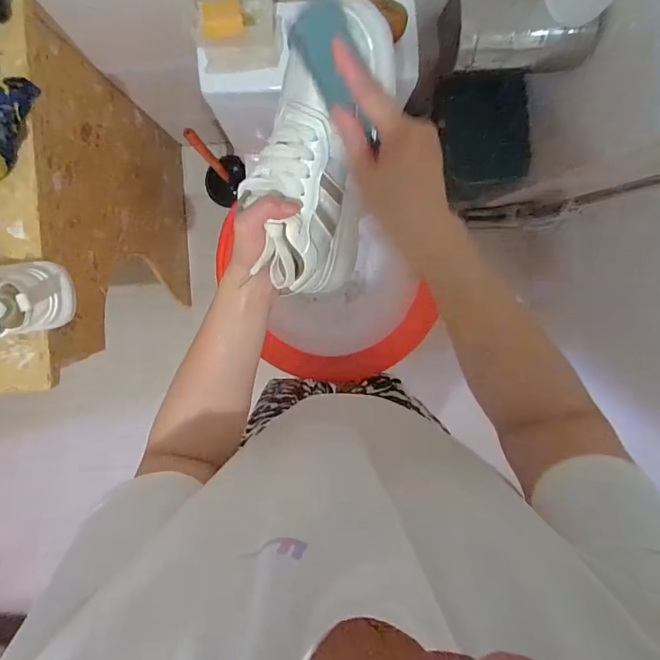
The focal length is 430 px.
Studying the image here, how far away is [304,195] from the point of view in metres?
0.350

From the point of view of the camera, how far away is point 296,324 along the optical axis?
938 millimetres

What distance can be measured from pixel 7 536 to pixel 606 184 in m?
1.991

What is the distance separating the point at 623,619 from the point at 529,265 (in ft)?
3.420

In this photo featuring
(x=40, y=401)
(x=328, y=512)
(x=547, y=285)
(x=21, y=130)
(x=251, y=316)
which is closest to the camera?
(x=328, y=512)

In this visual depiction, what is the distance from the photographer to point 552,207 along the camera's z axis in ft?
3.352

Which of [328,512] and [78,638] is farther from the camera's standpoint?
[328,512]

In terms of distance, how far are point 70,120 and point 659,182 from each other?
3.374 feet

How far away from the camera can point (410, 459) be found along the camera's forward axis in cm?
38.7

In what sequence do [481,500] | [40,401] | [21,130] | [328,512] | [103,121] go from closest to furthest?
[328,512] → [481,500] → [21,130] → [103,121] → [40,401]

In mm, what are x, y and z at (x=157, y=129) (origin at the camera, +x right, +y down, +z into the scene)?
(-490, -572, 1112)

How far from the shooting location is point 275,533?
29.2 centimetres

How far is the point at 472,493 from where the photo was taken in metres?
0.346

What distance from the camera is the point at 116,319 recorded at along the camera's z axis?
5.196ft

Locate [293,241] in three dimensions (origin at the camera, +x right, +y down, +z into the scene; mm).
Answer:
(-33, -78, 358)

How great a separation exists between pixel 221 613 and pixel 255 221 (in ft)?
0.843

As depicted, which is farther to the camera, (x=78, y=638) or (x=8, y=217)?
(x=8, y=217)

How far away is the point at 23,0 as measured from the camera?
0.516m

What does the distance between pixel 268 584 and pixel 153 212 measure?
3.409ft

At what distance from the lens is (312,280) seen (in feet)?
1.391

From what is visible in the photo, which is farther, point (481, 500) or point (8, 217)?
point (8, 217)

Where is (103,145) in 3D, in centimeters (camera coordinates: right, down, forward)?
(-46.3, -37.9, 79.5)

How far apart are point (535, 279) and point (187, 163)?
1110 mm
